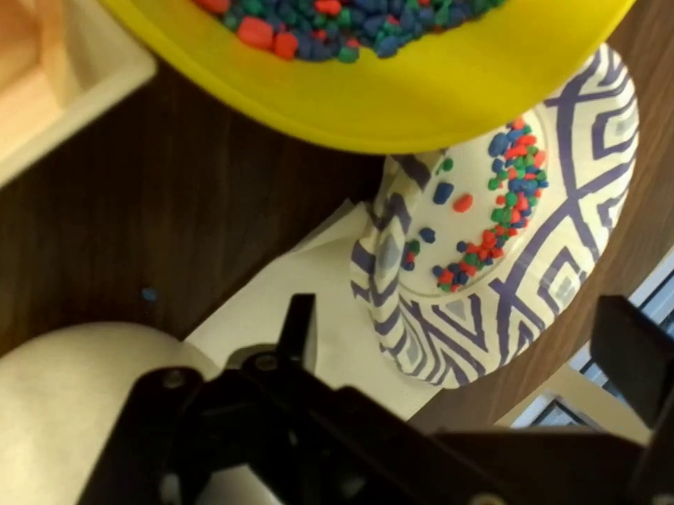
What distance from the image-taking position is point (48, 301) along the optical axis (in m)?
0.162

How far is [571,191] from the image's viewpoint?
9.59 inches

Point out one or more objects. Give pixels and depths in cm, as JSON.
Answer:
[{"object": "plate", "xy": [562, 280], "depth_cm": 24.9}]

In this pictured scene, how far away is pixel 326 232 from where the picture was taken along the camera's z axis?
20.4 centimetres

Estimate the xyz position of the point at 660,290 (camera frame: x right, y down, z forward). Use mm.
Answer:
(531, 63, 826)

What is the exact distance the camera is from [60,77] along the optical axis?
9.0 centimetres

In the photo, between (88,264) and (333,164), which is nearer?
(88,264)

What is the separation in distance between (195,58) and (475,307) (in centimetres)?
19.2

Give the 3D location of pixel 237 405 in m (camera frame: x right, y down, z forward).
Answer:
(-0.021, 0.033, 0.112)

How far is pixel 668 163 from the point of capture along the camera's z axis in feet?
1.061

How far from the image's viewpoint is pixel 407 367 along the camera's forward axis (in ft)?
0.663

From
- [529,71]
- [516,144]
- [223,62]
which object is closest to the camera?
[223,62]

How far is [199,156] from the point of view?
0.166 meters

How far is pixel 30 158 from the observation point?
0.091 m

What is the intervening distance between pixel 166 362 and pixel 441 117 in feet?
0.367

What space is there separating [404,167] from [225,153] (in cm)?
5.8

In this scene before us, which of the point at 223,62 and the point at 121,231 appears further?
the point at 121,231
